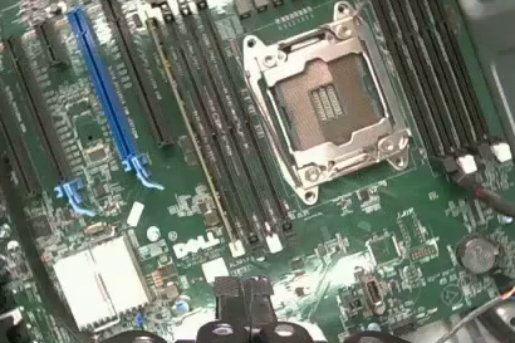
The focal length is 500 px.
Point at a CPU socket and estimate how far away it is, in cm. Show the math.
Position in the image: (322, 88)
Opposite edges: (301, 34), (352, 171)
Size in the image = sqrt((352 - 301)^2 + (171 - 34)^2) = 146 px
True size: about 8.3 cm
Depth = focal length * true size / size in the image = 500 * 8.3 / 146 = 28.4 cm
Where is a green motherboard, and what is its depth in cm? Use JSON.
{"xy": [358, 251], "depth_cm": 29.0}
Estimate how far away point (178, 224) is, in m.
0.291
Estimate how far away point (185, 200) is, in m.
0.290
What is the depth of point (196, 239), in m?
0.291
